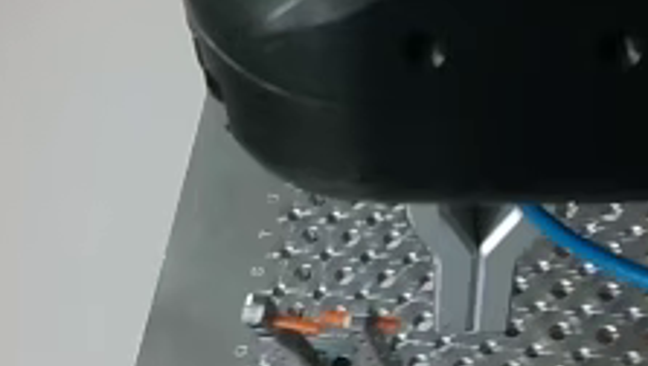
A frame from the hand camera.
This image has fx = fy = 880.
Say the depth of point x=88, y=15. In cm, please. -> Approximately 54.5 cm
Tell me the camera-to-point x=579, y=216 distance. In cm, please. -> Approximately 39.5 cm
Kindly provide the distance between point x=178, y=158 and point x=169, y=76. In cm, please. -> Approximately 5.6 cm
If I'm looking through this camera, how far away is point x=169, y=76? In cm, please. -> Approximately 50.5 cm
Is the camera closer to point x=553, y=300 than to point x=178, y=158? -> Yes
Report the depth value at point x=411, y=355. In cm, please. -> Approximately 38.1 cm
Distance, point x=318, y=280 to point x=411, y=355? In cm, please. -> Approximately 5.8 cm
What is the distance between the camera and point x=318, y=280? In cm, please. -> Approximately 40.7 cm
